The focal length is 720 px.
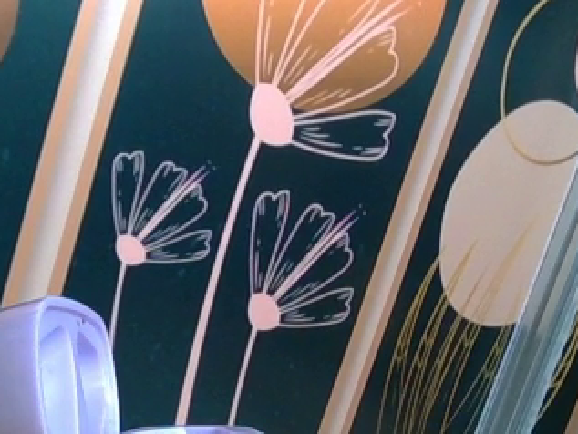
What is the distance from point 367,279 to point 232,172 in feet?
0.644

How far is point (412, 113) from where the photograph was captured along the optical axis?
69.9 centimetres

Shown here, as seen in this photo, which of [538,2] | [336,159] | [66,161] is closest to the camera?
[66,161]

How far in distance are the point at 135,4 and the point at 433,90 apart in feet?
1.029

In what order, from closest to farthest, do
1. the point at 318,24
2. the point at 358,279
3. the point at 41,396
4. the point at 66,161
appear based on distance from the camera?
1. the point at 41,396
2. the point at 66,161
3. the point at 318,24
4. the point at 358,279

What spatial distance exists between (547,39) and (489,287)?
264mm

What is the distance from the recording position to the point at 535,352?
2.866 feet

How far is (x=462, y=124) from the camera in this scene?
2.440 feet

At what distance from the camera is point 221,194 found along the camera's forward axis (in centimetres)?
58.7

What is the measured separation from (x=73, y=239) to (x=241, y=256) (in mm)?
154

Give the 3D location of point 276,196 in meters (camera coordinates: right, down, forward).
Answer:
(-0.013, -0.017, 0.622)

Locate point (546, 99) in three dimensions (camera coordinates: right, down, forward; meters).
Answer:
(0.264, -0.122, 0.813)

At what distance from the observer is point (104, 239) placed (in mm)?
531

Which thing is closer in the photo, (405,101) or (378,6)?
(378,6)

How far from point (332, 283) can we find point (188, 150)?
206mm

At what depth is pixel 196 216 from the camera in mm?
577

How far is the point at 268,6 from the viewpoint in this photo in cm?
57.7

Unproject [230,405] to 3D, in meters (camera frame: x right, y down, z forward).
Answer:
(-0.053, 0.170, 0.643)

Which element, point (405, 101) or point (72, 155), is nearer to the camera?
point (72, 155)

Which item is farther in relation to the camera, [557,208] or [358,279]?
[557,208]

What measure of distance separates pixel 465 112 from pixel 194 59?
31.1cm

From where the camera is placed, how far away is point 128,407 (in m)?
0.576

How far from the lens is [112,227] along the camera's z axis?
53.3 cm
